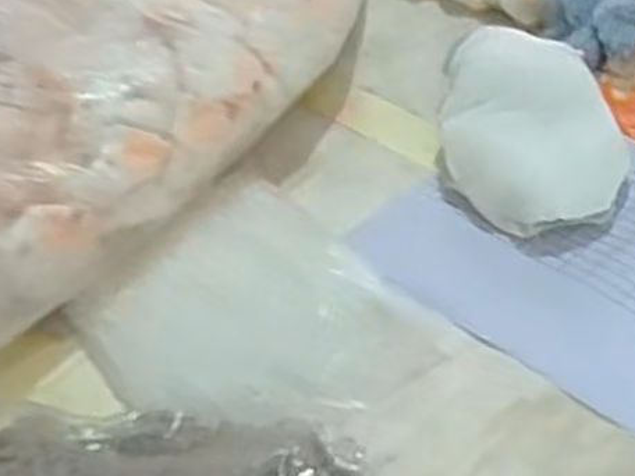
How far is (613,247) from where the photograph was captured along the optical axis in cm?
64.1

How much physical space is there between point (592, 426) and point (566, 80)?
0.880 ft

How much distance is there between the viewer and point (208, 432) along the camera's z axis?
585 mm

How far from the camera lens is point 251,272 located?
664 millimetres

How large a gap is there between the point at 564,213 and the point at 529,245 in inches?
1.35

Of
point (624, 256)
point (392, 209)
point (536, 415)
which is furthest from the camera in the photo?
point (392, 209)

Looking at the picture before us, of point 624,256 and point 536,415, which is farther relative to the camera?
point 624,256

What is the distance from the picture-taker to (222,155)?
71.0 cm

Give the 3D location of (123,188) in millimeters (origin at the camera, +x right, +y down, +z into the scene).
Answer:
(-114, -32, 657)

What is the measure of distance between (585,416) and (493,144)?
0.690ft

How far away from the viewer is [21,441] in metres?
0.577

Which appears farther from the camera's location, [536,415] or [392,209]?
[392,209]

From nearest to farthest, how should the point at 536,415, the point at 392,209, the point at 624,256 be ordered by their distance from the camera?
the point at 536,415 → the point at 624,256 → the point at 392,209

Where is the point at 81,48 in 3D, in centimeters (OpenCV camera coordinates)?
(-15.0, -12.6, 69.6)

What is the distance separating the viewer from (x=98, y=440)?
0.576 meters

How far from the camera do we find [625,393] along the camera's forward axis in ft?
1.831

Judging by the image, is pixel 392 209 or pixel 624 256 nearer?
pixel 624 256

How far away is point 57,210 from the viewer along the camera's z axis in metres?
0.630

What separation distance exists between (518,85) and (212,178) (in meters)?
0.224

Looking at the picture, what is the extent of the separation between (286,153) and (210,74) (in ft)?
0.412

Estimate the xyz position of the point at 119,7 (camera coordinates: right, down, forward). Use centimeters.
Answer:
(-12.9, -15.6, 70.4)

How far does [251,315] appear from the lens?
643 millimetres

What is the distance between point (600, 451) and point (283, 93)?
0.343 m
